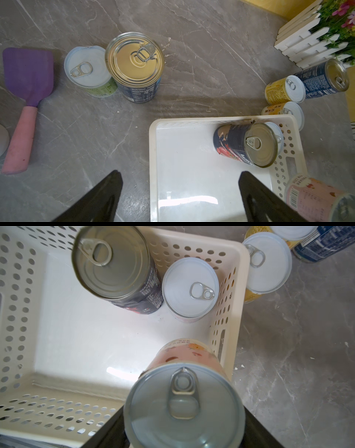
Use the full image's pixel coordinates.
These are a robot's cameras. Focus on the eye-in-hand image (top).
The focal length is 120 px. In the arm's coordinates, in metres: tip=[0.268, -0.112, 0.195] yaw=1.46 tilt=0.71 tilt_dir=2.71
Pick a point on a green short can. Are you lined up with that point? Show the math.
Green short can: at (86, 70)
Going straight down, the gripper lands at: (155, 149)
Offset right in the image ~ -0.127 m
Offset up in the image ~ 0.132 m
Image right, in the arm's axes = (cos(yaw), sin(yaw)) = (cos(1.46), sin(1.46)) = (0.111, 0.994)
Image up, in the arm's axes = (-sin(yaw), cos(yaw)) = (-0.994, 0.111)
Move = offset right * image right + offset up * image up = -0.127 * (0.111, 0.994) + 0.132 * (-0.994, 0.111) = (-0.145, -0.112) m
Target = tip + move = (0.268, -0.112) + (-0.145, -0.112) = (0.123, -0.224) m
Distance to move = sqrt((-0.145)**2 + (-0.112)**2) = 0.183 m
Lined up (within 0.02 m)? 0.183 >= 0.02, so no
